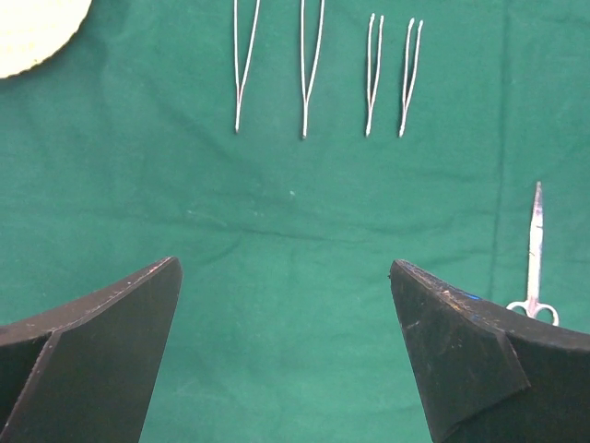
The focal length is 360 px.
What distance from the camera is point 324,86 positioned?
29.3 centimetres

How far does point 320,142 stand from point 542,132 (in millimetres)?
206

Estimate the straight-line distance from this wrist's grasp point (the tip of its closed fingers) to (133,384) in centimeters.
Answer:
6.8

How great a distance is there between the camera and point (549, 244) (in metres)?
0.319

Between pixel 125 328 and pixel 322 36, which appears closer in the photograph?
pixel 125 328

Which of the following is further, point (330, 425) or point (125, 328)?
point (330, 425)

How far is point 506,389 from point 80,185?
28.2 centimetres

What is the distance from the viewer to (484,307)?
9.3 cm

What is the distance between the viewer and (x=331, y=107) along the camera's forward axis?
29.3cm

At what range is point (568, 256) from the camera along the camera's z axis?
32.2cm

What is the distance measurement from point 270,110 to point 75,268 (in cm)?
18.9

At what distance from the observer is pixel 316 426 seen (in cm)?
28.3

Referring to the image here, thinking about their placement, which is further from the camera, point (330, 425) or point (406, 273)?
point (330, 425)

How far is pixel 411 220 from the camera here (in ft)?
0.986

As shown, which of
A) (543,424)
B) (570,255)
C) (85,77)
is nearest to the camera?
(543,424)

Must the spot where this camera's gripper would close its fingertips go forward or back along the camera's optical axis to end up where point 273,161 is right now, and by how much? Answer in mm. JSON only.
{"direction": "forward", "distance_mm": 136}

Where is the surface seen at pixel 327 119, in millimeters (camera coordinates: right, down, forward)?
(32, -85, 293)

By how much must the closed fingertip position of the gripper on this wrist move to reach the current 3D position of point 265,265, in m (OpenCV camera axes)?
(-0.016, 0.013, 0.132)

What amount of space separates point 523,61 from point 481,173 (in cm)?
11.1

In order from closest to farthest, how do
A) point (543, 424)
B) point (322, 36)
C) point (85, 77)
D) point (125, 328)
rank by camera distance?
point (543, 424)
point (125, 328)
point (85, 77)
point (322, 36)

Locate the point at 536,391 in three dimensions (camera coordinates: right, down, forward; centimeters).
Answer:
(4.4, 2.9, 6.3)

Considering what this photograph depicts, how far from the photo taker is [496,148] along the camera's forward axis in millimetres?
314

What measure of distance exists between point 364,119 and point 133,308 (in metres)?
0.247

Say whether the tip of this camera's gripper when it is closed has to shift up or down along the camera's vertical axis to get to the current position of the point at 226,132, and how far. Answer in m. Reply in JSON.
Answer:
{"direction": "up", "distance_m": 0.090}

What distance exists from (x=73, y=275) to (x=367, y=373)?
0.780 ft

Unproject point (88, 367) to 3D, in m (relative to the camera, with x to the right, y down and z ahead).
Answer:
(-0.046, 0.033, 0.083)

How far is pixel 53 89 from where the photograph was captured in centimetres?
26.3
